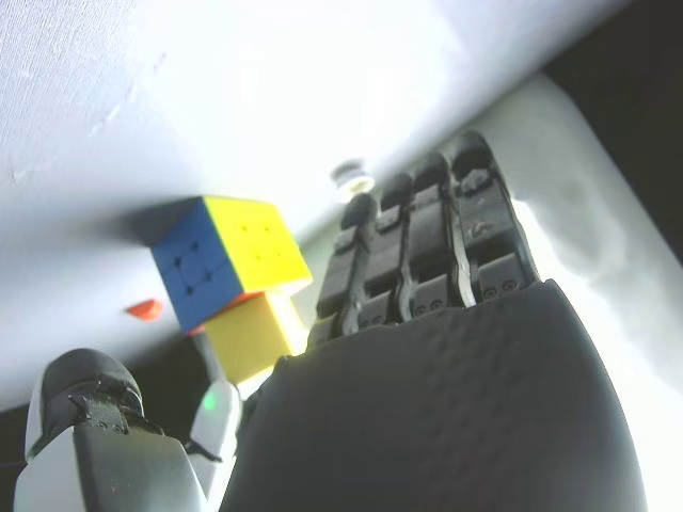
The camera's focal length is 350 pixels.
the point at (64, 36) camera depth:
139 millimetres
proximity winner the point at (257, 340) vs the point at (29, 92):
the point at (29, 92)
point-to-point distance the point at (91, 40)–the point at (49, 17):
16 millimetres
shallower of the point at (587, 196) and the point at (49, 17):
the point at (49, 17)
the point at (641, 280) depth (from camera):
348 millimetres
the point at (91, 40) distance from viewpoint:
145 millimetres
